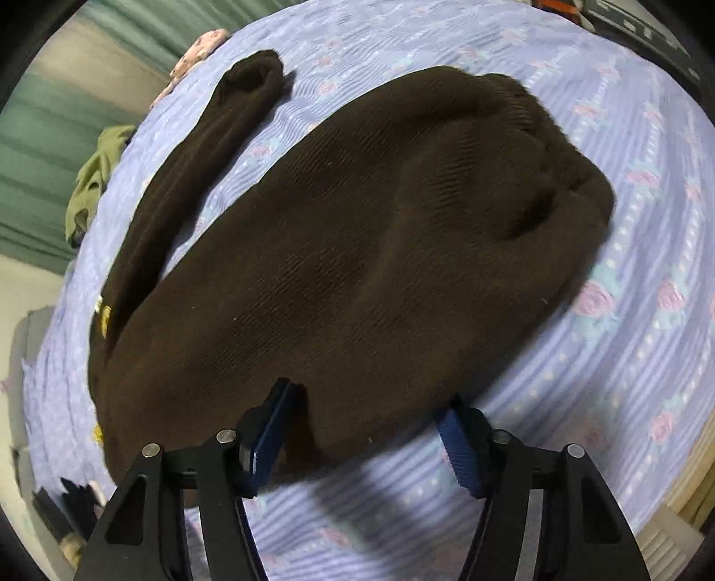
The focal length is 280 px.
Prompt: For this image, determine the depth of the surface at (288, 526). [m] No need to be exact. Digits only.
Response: 0.12

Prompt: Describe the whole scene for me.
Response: A dark brown ribbed garment lies on a lilac striped sheet with a floral print, with a narrow sleeve-like part stretched along its upper left side. Two black gripper fingers come in from the bottom of the frame. Green curtain-like fabric and an olive cloth are visible at the upper left.

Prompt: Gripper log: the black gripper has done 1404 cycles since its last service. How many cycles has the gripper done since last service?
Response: 1404 cycles

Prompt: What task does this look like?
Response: Handling or folding a garment

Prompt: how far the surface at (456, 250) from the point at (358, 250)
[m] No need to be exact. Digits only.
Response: 0.04

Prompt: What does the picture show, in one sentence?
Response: A black two-fingered gripper is positioned over a dark brown ribbed garment laid out on a lilac flowered sheet.

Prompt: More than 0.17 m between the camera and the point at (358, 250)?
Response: No.

